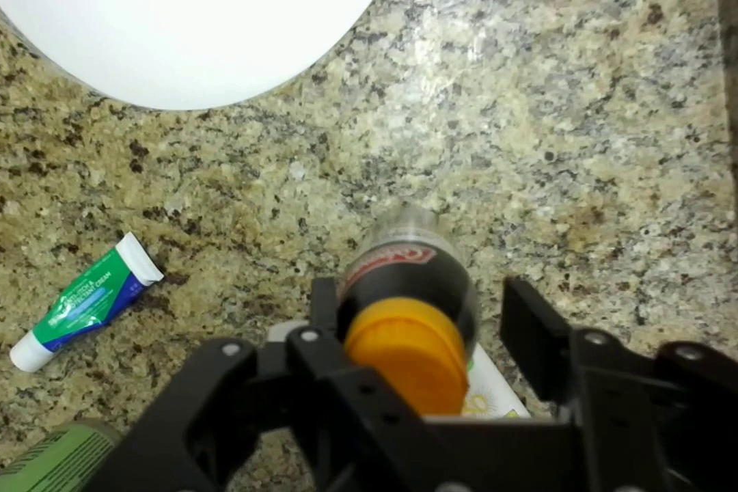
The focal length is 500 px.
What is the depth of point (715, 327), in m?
0.288
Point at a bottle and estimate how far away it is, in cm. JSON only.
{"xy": [417, 354], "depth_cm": 12.2}
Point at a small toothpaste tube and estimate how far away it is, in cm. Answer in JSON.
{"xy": [111, 284], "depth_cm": 32.5}
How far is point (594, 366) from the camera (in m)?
0.106
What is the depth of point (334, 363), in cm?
11.0
